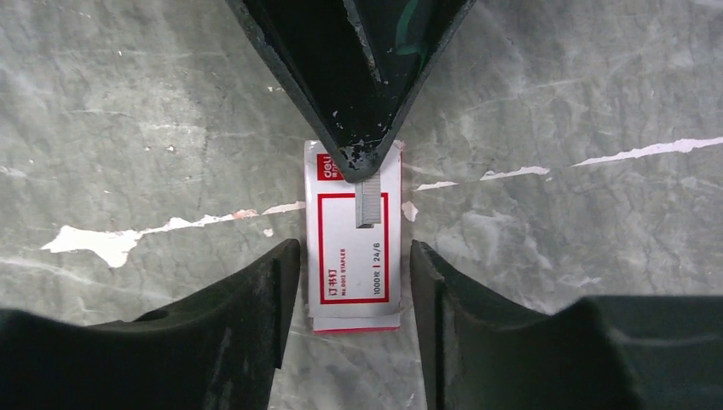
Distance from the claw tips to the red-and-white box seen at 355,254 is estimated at 0.3 centimetres.
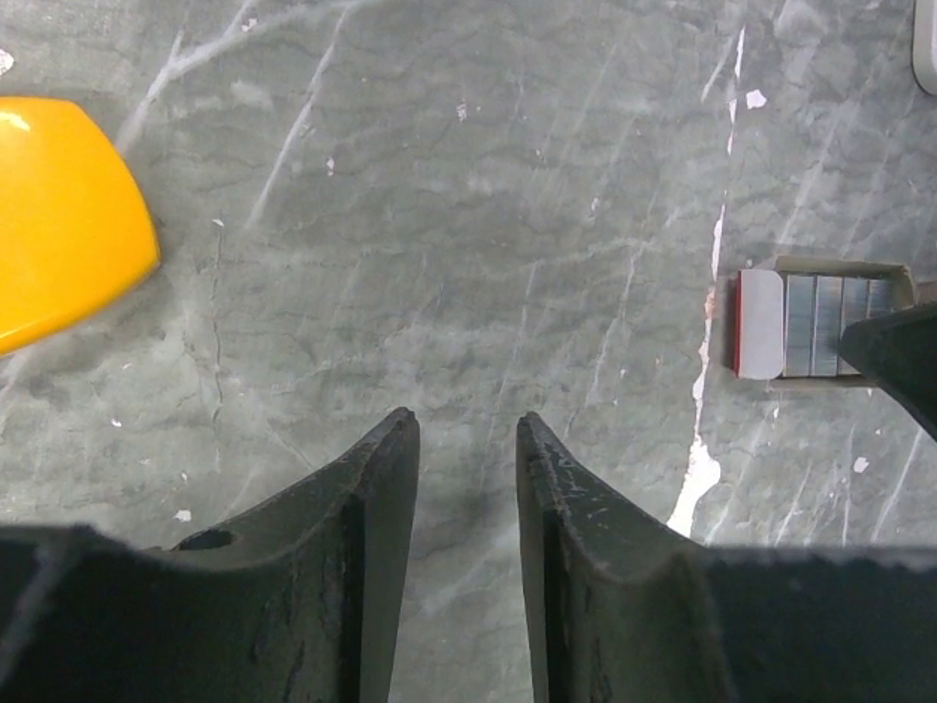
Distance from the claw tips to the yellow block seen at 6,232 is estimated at 9.6 centimetres.
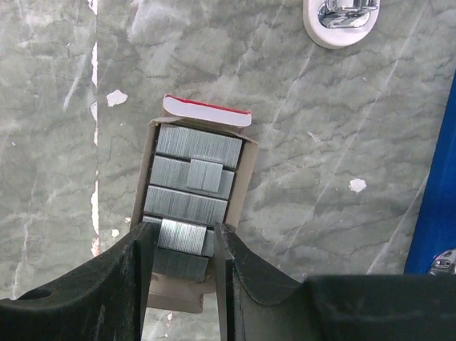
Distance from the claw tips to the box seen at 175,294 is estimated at 3.0 centimetres.
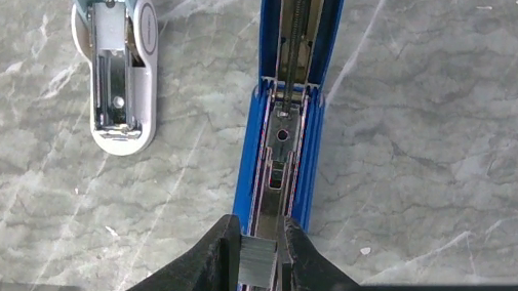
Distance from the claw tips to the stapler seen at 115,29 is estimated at 10.1 centimetres.
